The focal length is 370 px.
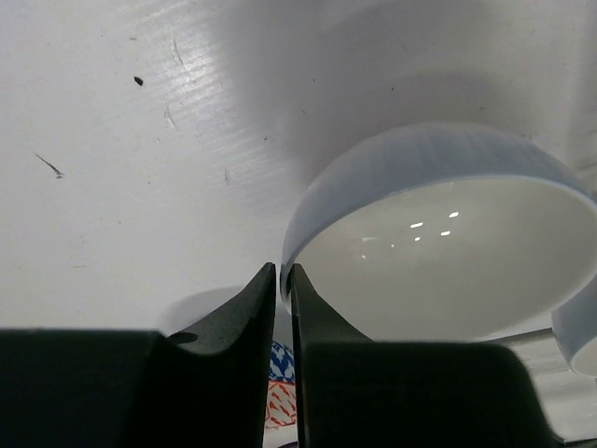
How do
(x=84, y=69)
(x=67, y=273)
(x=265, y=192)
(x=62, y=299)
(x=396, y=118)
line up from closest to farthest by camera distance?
(x=84, y=69) < (x=396, y=118) < (x=265, y=192) < (x=67, y=273) < (x=62, y=299)

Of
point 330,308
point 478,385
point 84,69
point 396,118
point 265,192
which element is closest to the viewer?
point 478,385

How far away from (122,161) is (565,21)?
0.615 ft

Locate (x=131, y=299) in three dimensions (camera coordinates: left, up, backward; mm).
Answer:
(114, -50, -251)

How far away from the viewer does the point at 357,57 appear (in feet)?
0.454

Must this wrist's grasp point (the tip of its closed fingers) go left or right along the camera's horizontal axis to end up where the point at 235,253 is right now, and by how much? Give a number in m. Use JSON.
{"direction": "left", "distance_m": 0.031}

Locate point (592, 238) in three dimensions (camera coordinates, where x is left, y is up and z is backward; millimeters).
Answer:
(-107, -4, -130)

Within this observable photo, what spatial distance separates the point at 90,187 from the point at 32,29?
7.2cm

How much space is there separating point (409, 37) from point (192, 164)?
0.347 feet

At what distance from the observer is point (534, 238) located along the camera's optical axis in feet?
0.498

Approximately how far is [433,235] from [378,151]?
0.082 meters

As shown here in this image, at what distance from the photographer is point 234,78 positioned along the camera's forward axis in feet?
0.464

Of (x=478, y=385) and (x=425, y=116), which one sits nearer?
(x=478, y=385)

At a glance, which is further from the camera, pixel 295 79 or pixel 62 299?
pixel 62 299

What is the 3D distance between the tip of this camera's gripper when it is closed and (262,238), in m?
0.066

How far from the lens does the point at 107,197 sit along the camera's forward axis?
0.182m

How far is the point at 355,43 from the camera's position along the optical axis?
0.134m

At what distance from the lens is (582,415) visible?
1.860 feet

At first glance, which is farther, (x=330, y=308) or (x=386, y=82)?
(x=386, y=82)

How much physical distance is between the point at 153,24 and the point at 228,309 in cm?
10.1

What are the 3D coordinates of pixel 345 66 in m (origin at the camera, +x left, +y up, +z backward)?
(-0.019, 0.062, -0.140)

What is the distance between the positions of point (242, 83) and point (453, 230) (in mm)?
117

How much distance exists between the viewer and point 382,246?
0.183 m

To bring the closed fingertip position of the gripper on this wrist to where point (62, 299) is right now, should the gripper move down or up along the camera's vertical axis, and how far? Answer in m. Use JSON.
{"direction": "down", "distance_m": 0.032}

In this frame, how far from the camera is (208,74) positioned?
0.139 m

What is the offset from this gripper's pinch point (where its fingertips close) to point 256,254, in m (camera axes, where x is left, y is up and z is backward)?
(0.019, 0.001, -0.073)

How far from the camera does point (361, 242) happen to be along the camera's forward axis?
0.180 meters
